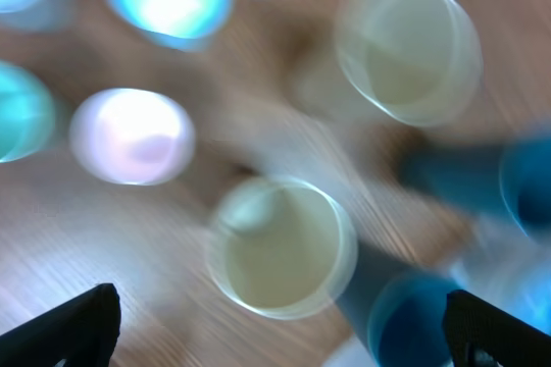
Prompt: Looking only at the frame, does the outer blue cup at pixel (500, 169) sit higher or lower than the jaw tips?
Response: Higher.

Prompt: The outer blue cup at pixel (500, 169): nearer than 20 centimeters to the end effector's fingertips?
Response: No.

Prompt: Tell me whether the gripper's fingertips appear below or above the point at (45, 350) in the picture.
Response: Above.

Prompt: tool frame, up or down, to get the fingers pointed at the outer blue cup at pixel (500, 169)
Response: Down.

